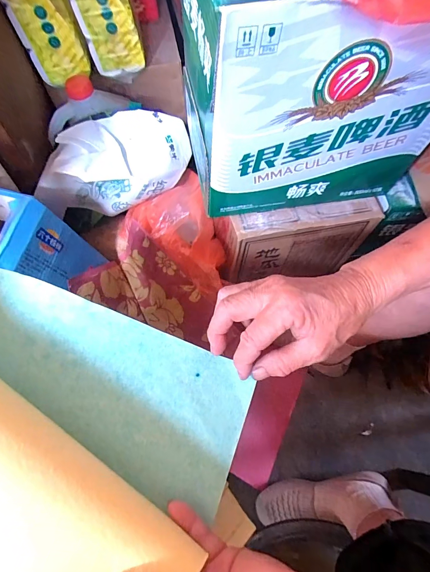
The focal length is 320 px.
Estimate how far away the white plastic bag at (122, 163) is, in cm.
56.1
